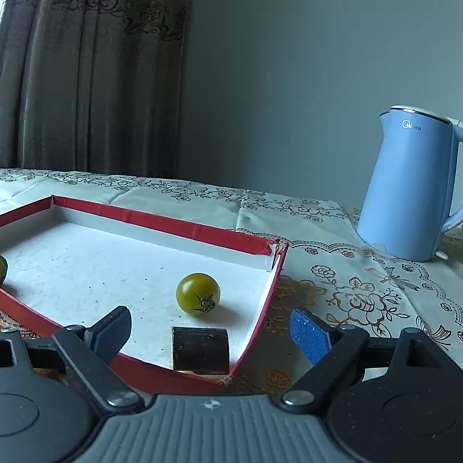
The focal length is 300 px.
| red tray (x, y) | 198,228 |
